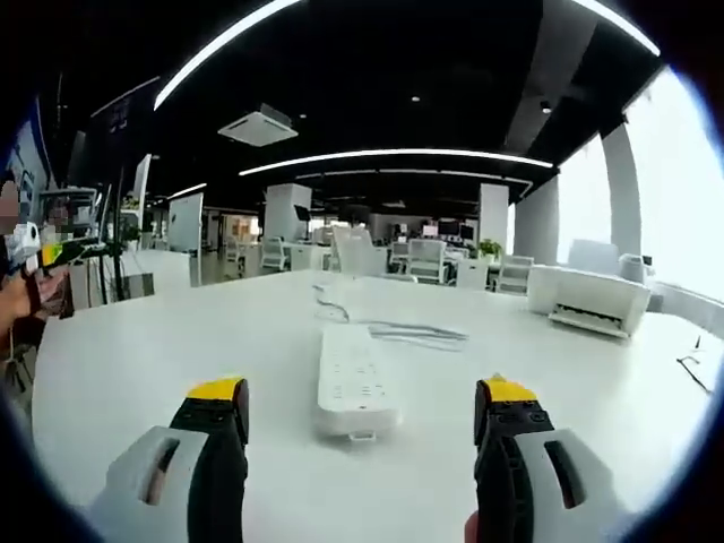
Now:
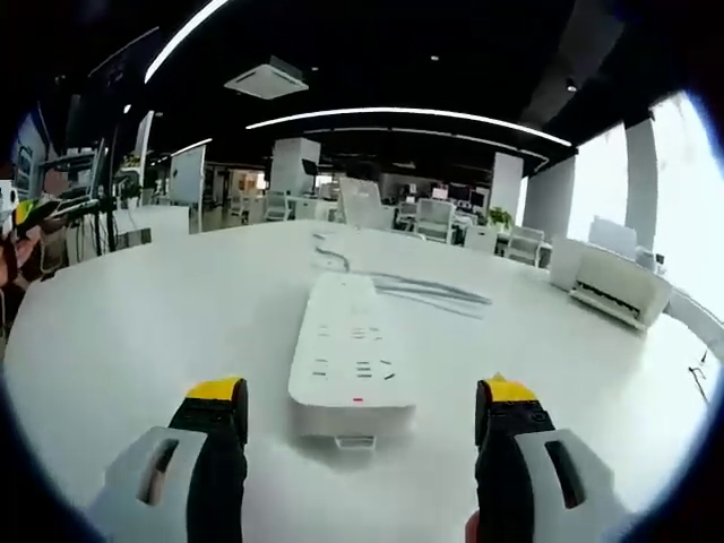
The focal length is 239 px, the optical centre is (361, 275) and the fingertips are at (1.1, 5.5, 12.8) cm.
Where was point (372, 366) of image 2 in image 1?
[372, 389]
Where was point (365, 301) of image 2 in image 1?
[364, 346]
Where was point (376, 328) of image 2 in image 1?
[373, 364]
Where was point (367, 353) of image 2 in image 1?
[368, 381]
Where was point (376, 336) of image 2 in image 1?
[373, 370]
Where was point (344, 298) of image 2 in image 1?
[346, 345]
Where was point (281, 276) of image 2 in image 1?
[286, 327]
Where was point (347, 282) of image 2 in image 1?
[348, 331]
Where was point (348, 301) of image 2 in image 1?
[352, 347]
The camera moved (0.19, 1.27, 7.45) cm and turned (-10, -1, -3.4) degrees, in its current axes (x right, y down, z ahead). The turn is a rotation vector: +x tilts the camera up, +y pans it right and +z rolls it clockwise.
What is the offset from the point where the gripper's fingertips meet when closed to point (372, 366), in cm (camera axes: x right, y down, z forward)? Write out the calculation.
Match in image 1: (372, 389)
Lens distortion: too large to triangulate
Depth by eye ≈ 12.8 cm
Right of the camera ≈ 0.7 cm
Down from the camera ≈ 5.2 cm
Offset = (right, down, depth) - fingertips = (0.7, 5.2, 12.8) - (1.1, 5.5, 12.8) = (-0.4, -0.3, 0.0) cm
Would closing now pinch that exact spot? yes
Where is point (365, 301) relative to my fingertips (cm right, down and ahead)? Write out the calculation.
Match in image 1: (364, 346)
Lens distortion: small
Corrected for the turn = (364, 346) rotated by (10, 1, 3.4) degrees = (365, 303)
Shift in y = 303 - 301 = 2 px, too small to triangulate
Depth by eye ≈ 22.0 cm
Right of the camera = (x - centre x) * depth / focal length = (365 - 361) * 22.0 / 239 = 0.4 cm
Down from the camera = (y - centre y) * depth / focal length = (301 - 275) * 22.0 / 239 = 2.4 cm
Offset = (right, down, depth) - fingertips = (0.4, 2.4, 22.0) - (1.1, 5.5, 12.8) = (-0.7, -3.1, 9.2) cm
Would closing now pinch that exact spot? no
